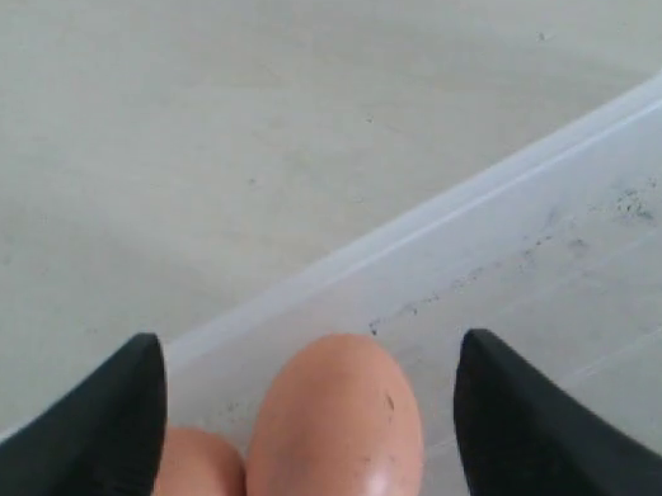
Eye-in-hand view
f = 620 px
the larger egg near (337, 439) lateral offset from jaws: right 0.007 meters
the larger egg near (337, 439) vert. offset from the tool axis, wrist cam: down 0.025 meters
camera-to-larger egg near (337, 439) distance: 0.139 meters
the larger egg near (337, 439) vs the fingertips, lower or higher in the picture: lower
